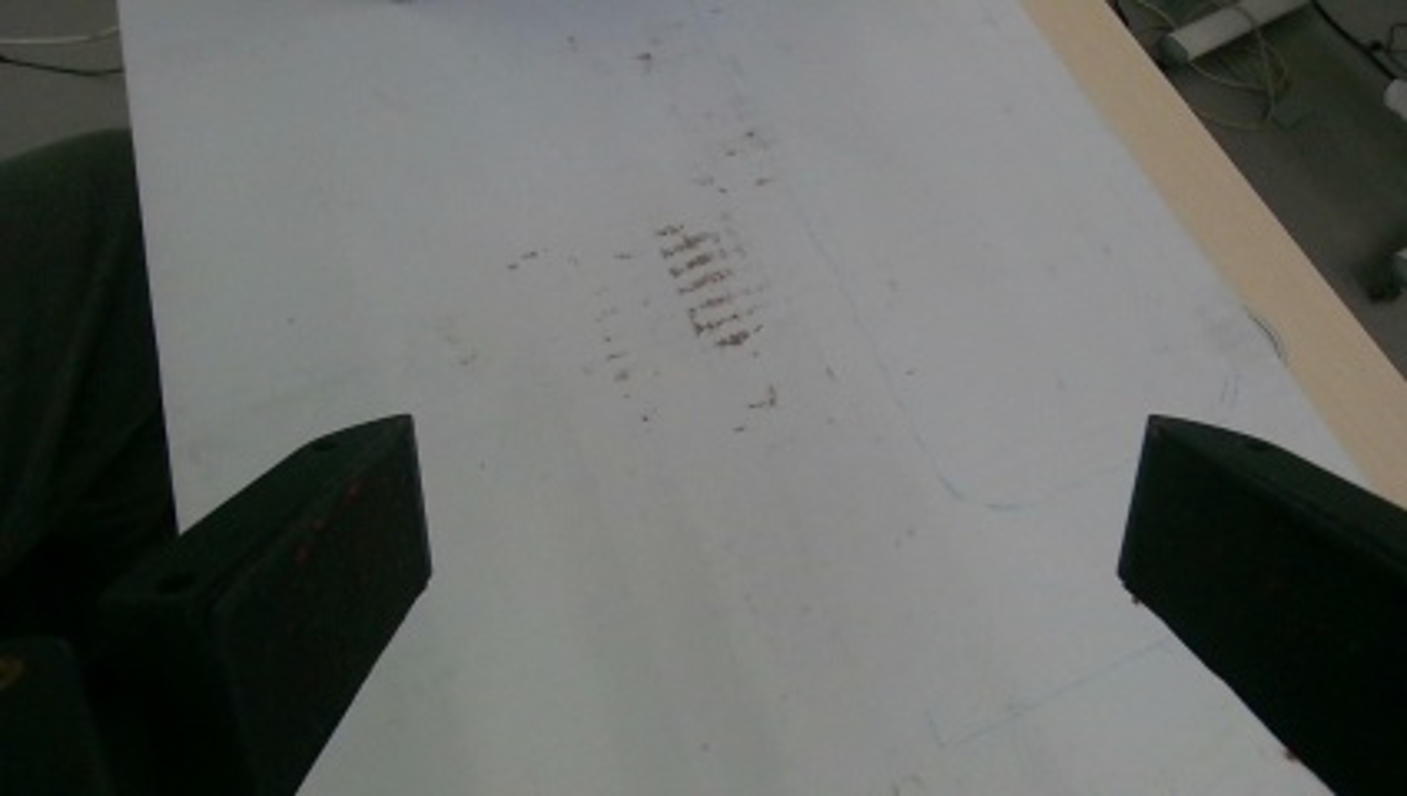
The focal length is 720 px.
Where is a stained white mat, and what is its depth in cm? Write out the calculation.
Location: (715, 499)
Endpoints: (167, 398), (1305, 398)
Size in the image = 1305 − 167 = 1138 px
True size ≈ 53.2 cm
Distance = focal length × true size ÷ size in the image = 720 × 53.2 ÷ 1138 = 33.7 cm
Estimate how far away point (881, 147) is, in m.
0.394
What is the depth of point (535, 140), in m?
0.371
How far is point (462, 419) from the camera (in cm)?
30.9
